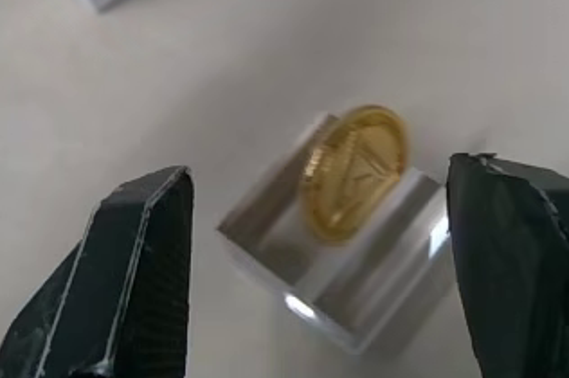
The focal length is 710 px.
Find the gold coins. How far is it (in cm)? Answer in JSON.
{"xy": [355, 171], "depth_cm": 12.5}
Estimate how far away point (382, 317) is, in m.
0.119
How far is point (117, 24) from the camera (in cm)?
16.4
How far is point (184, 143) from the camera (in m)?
0.146
